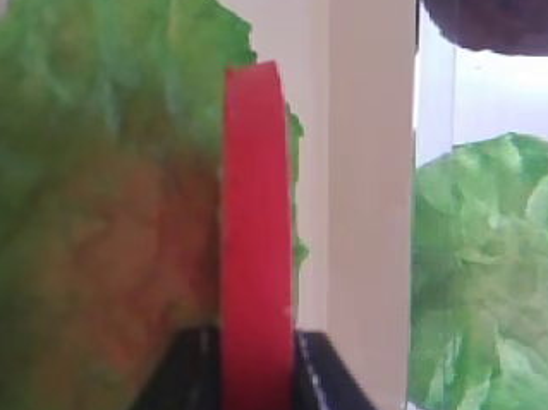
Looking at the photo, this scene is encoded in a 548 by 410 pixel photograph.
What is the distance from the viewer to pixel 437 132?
27.3 cm

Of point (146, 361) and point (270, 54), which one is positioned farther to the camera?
point (270, 54)

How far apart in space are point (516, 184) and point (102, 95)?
186 mm

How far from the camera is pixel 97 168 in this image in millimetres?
140

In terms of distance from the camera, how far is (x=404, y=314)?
26.3cm

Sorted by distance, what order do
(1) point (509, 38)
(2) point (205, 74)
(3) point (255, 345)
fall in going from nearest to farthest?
1. (3) point (255, 345)
2. (2) point (205, 74)
3. (1) point (509, 38)

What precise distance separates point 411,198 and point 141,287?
0.13m

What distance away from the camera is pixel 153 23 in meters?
0.15

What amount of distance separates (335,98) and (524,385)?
131 mm

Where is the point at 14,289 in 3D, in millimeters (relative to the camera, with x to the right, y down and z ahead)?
(-40, 13, 131)

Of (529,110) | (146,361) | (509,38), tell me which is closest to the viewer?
(146,361)

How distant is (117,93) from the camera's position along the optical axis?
147 mm

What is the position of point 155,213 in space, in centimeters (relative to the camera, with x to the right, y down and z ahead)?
(-2.0, 0.1, 14.4)

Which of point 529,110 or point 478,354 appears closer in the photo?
point 478,354

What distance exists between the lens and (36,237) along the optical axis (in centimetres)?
13.3

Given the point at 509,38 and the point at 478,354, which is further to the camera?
the point at 478,354

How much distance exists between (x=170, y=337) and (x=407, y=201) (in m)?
0.13

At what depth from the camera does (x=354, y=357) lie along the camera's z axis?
0.27 meters

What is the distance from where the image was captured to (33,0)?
13.2 centimetres

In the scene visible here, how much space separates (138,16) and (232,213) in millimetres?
61

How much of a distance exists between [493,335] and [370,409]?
0.22m

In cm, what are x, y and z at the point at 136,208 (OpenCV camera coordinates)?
(-2.3, 0.1, 14.2)

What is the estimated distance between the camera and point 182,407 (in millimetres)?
94
